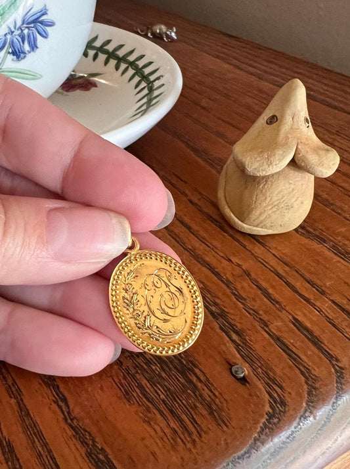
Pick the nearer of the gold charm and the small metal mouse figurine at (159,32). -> The gold charm.
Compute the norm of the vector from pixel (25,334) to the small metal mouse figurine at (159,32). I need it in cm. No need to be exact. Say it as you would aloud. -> Eighteen centimetres.
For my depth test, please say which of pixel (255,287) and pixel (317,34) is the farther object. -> Pixel (317,34).
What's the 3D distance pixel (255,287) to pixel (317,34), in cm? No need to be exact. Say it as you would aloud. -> Fifteen centimetres.
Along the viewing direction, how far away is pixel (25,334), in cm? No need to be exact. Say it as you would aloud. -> Fourteen centimetres.
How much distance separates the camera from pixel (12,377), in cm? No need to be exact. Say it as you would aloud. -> Fourteen centimetres.
